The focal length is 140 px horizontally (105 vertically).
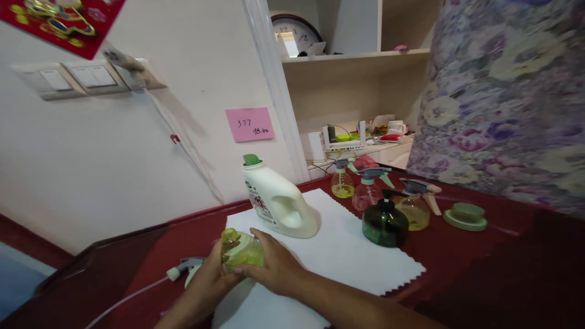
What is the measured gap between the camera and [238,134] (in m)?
0.49

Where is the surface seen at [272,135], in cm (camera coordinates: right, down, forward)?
(-5.5, -14.1, 52.7)

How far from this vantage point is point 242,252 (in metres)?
0.34

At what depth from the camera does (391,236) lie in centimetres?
30.4

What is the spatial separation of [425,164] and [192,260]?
0.84 meters

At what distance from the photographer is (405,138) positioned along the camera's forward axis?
769 mm

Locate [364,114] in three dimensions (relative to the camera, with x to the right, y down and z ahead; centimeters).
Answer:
(57.5, -49.3, 107.3)

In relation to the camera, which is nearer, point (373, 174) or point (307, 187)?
point (373, 174)

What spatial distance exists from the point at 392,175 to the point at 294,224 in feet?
1.71

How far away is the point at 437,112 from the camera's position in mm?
446

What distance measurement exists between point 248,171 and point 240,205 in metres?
0.34

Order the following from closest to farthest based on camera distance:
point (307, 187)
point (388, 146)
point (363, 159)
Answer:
point (307, 187)
point (363, 159)
point (388, 146)

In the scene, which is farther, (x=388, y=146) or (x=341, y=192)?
(x=388, y=146)

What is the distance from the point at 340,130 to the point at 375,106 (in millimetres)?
480

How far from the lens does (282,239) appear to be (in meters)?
0.38

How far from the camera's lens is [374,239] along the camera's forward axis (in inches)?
12.39

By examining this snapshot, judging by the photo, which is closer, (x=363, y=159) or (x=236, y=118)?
(x=236, y=118)

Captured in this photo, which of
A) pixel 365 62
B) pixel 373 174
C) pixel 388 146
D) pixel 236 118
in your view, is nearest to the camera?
pixel 373 174

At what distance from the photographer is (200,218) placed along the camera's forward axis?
1.884 ft

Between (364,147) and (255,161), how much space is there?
2.091 feet

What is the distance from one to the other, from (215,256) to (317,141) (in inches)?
22.40

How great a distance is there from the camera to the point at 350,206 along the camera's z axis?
1.491 ft

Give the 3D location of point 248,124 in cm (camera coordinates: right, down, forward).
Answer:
(-13.3, -17.7, 49.2)
